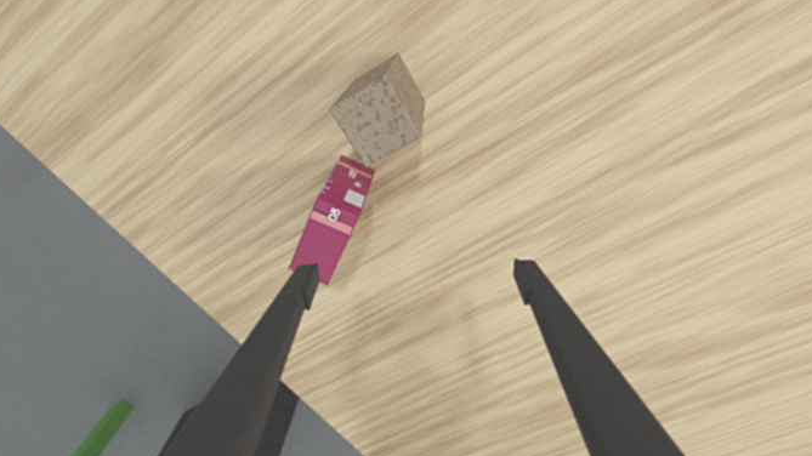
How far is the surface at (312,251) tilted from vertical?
90 deg.
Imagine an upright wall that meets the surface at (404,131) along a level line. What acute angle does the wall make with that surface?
90 deg.
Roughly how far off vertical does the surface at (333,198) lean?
1 deg.
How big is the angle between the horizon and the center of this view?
62 deg.
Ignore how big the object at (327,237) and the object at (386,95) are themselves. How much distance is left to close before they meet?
3 centimetres.
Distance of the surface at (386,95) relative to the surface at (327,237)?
9 centimetres.
